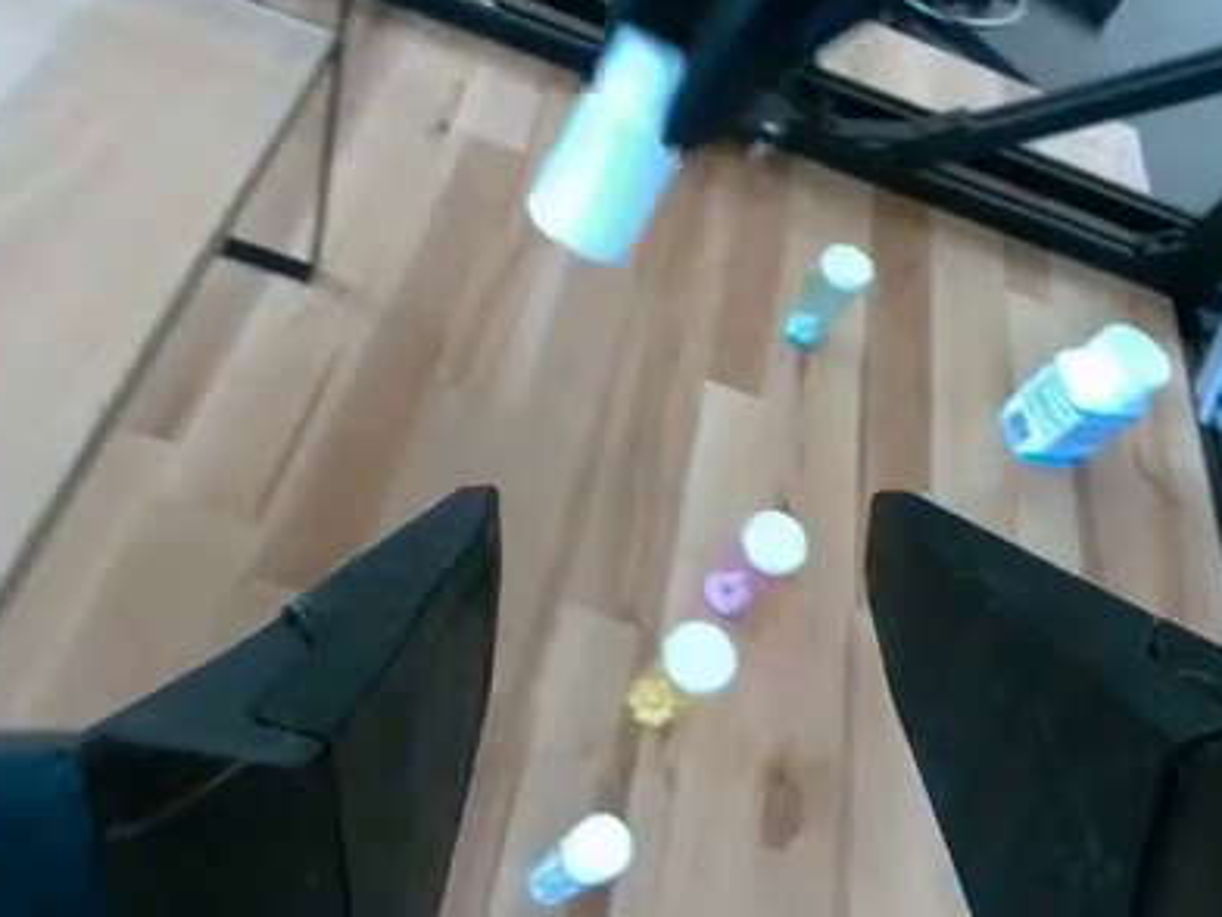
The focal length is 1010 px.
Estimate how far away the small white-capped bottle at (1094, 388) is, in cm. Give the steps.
Actual span: about 9.2 cm
Edge pixels: (1013, 451), (1154, 342)
Span in pixels = sqrt((1154 - 1013)^2 + (451 - 342)^2) = 178 px
Distance from the camera = focal length * actual span / span in pixels = 1010 * 9.2 / 178 = 52.2 cm
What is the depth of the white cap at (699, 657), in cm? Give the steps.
Actual span: about 2.9 cm
Edge pixels: (672, 630), (727, 685)
Span in pixels = sqrt((727 - 672)^2 + (685 - 630)^2) = 78 px
Distance from the camera = focal length * actual span / span in pixels = 1010 * 2.9 / 78 = 37.6 cm
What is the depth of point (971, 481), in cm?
54.1
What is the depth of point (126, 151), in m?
0.321
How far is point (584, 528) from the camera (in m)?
0.461
